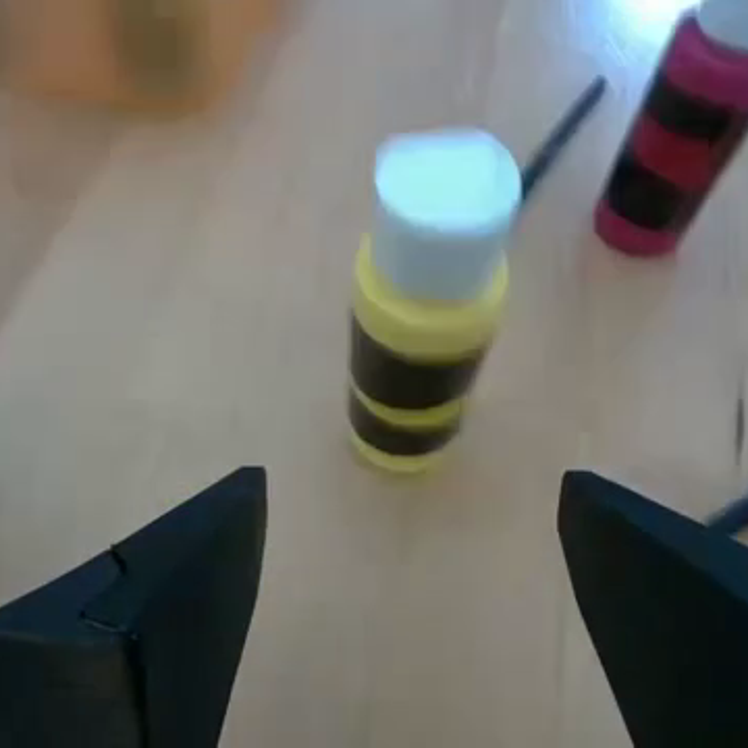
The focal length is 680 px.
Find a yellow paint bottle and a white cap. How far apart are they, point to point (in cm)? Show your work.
Yellow paint bottle: at (433, 271), depth ≈ 12.5 cm
White cap: at (447, 169), depth ≈ 12.3 cm
Gap across the image ≈ 1.8 cm
Depth gap = 12.5 - 12.3 = 0.2 cm
Total distance = √(gap across the image² + depth gap²) = √(1.8² + 0.2²) = 1.8 cm
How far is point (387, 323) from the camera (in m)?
0.14
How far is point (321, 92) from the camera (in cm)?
28.8
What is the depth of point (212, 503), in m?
0.09
